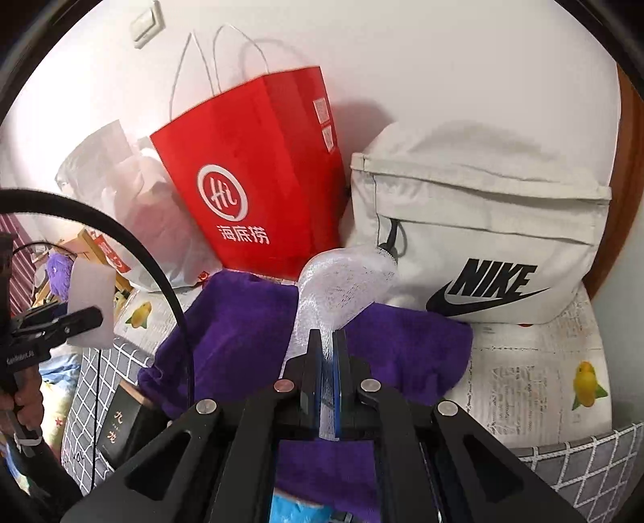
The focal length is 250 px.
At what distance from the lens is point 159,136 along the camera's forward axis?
0.793ft

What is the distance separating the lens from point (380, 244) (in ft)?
0.82

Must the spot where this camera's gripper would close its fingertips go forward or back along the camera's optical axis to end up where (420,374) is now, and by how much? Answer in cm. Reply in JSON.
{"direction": "forward", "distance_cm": 8.3}

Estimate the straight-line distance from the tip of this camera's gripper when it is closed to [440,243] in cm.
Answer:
14.8

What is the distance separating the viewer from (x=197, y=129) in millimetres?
216

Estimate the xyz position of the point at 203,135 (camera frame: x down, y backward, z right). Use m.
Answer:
(-0.155, -0.221, -0.138)

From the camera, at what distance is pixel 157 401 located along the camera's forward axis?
217 mm

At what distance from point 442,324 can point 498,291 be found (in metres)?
0.07

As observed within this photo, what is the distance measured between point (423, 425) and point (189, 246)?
436mm

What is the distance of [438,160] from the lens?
196 mm

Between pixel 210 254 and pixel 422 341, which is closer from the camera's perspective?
pixel 422 341

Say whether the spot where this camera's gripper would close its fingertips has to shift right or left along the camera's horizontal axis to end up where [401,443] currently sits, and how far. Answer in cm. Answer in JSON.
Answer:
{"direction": "right", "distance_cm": 1.8}

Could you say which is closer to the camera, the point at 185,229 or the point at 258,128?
the point at 258,128

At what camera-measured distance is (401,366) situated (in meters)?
0.23

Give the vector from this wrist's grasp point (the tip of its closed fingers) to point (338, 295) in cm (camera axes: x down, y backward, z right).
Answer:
(-2.4, -1.6, 0.6)

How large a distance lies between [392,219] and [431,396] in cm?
17.0

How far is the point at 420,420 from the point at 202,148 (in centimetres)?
31.0

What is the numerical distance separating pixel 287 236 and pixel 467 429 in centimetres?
27.0

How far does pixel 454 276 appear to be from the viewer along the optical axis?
0.22 meters

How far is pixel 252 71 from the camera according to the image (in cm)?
26.6

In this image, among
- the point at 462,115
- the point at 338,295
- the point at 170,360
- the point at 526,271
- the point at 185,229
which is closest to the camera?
the point at 338,295

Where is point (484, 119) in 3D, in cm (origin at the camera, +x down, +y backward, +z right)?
(-21.0, -23.7, 21.5)

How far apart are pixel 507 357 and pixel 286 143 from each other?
1.072 ft

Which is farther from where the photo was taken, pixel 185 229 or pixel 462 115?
pixel 185 229

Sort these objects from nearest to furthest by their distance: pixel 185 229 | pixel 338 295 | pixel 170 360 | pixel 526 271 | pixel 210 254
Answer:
pixel 338 295, pixel 526 271, pixel 170 360, pixel 185 229, pixel 210 254

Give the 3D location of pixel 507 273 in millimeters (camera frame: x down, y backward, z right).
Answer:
(0, -195, 175)

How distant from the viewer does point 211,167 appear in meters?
0.25
